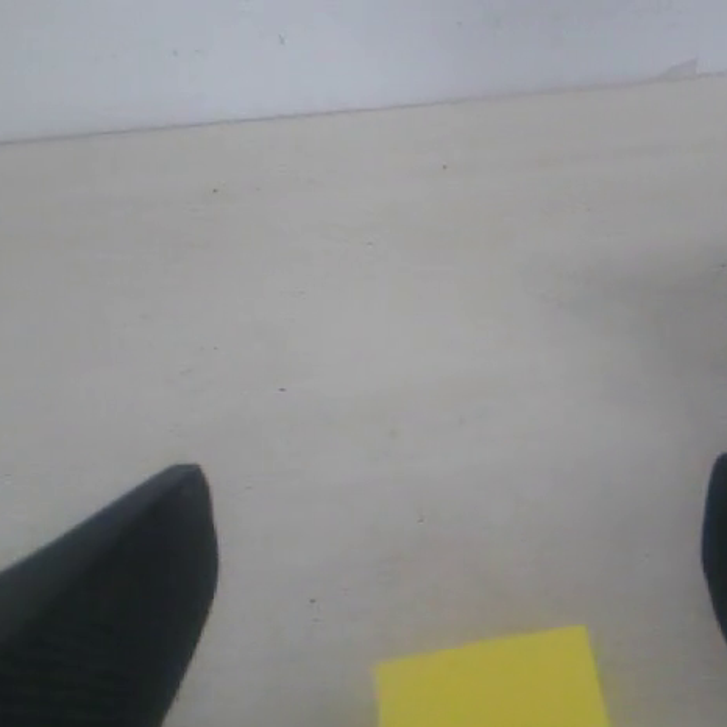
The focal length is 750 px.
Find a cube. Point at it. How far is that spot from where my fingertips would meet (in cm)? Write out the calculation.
Where the fingertips would meet: at (450, 516), depth ≈ 12.1 cm
Cube: at (495, 696), depth ≈ 20.4 cm
Ahead = object depth - fingertip depth = 20.4 - 12.1 = 8.3 cm
Right of the fingertips ≈ 1.2 cm
Down from the fingertips ≈ 6.7 cm
Straight-line distance = √(ahead² + right² + down²) = √(8.3² + 1.2² + 6.7²) = 10.7 cm
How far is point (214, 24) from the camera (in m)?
0.383
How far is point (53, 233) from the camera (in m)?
0.374
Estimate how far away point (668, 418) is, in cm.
32.1
